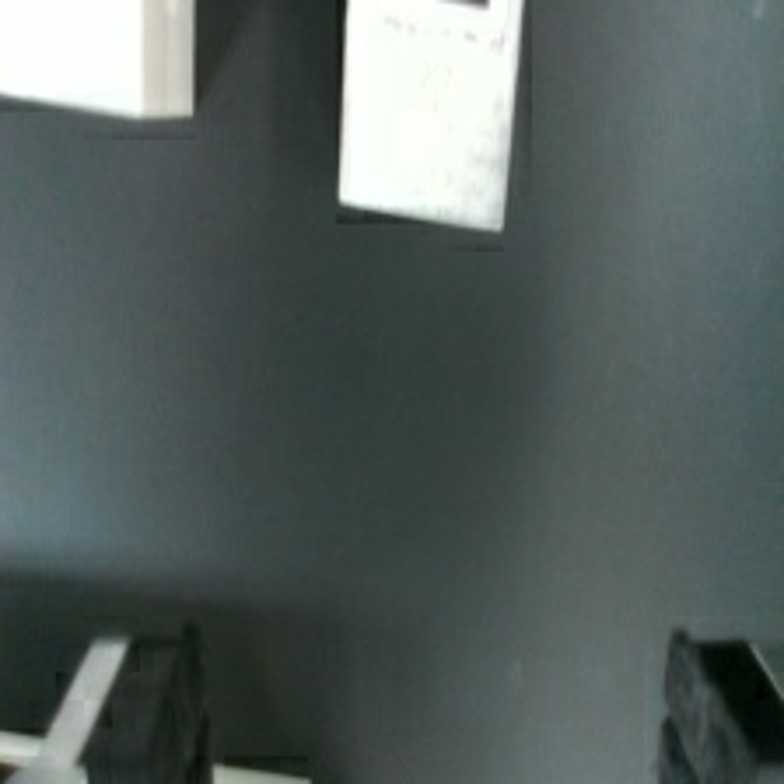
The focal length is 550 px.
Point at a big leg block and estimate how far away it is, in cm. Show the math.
Position in the image: (432, 113)
Edge pixels: (340, 109), (511, 117)
Apparent size = √((511 − 340)² + (117 − 109)²) = 171 px
Physical size ≈ 3.0 cm
Depth = focal length × physical size ÷ apparent size = 550 × 3.0 ÷ 171 = 9.6 cm
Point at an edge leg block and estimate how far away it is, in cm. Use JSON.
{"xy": [89, 54], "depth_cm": 9.3}
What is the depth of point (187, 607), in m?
0.143
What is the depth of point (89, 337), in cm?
13.1
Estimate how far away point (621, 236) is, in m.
0.134
